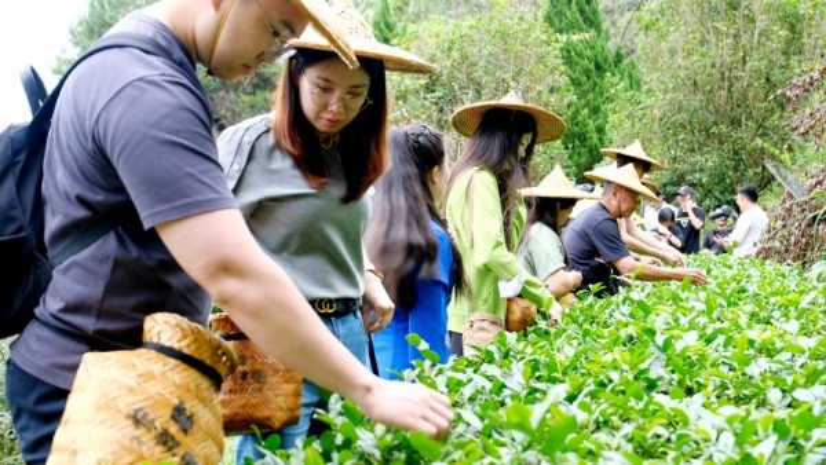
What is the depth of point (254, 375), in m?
2.40
